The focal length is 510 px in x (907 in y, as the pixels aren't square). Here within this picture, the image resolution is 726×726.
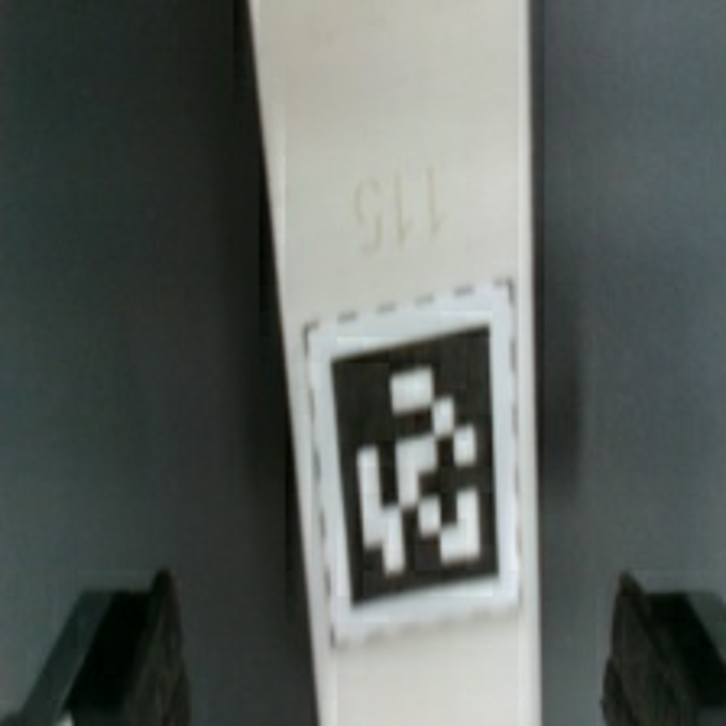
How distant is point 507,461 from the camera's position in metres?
0.065

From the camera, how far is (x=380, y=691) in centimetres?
7.1

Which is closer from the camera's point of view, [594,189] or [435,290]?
[435,290]

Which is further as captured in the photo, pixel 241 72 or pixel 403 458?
pixel 241 72

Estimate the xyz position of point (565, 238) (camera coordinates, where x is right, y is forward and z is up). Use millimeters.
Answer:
(36, 93, 12)

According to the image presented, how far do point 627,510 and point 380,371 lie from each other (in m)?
0.065

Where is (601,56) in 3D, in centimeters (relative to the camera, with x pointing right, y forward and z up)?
(4.0, 8.8, 2.9)

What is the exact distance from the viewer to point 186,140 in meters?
0.090

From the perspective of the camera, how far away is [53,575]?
0.103 meters

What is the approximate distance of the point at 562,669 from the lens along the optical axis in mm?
107

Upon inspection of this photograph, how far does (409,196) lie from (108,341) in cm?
6.5

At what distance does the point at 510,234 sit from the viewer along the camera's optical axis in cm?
6.0

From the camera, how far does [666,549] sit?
10.3 centimetres

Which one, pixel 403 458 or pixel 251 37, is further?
pixel 251 37

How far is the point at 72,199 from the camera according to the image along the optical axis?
0.091 meters

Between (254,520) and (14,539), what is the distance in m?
0.048

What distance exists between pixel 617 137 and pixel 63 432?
0.350ft

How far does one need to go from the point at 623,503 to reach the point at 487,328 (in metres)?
0.056

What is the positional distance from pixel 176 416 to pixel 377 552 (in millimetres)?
49

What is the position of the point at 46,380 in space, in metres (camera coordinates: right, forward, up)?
(-0.060, 0.097, -0.003)

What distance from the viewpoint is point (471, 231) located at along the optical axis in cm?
6.0
